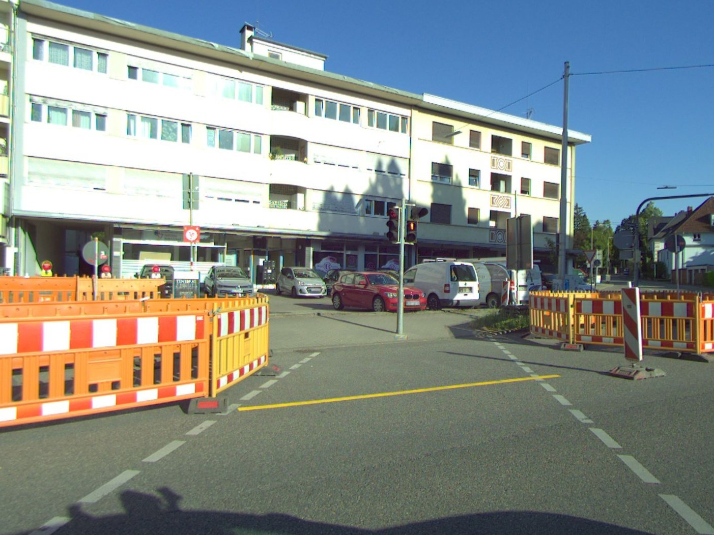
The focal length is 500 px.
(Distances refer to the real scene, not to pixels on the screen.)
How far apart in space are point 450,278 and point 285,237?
51.0 feet

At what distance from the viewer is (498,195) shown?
127 feet

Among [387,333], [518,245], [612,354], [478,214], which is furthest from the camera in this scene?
[478,214]

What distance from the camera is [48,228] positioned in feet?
96.2

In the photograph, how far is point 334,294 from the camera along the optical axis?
19007 mm

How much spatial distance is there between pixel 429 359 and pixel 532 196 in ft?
116

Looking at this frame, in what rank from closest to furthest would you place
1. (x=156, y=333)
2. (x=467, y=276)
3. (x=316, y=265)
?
(x=156, y=333), (x=467, y=276), (x=316, y=265)

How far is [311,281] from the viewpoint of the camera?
80.9 feet

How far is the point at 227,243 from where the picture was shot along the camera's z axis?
2892 centimetres

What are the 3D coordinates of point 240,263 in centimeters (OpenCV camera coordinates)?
(-731, -28, 3129)

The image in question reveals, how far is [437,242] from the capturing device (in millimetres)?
35551

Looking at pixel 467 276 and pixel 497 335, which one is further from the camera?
pixel 467 276

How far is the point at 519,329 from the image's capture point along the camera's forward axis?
12.7 m

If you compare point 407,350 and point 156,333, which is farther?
point 407,350

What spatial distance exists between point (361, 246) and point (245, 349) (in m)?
25.5

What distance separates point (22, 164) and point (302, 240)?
14483 mm

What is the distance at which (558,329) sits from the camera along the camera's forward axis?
10766 mm

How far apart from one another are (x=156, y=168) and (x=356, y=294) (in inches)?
569

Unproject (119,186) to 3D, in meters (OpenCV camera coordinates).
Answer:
(-11.90, -3.87, 24.90)

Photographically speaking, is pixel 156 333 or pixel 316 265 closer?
pixel 156 333

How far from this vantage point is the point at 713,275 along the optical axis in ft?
192

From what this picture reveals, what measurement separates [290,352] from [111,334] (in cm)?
456

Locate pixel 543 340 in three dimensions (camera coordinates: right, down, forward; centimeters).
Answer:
(415, 156, 1121)
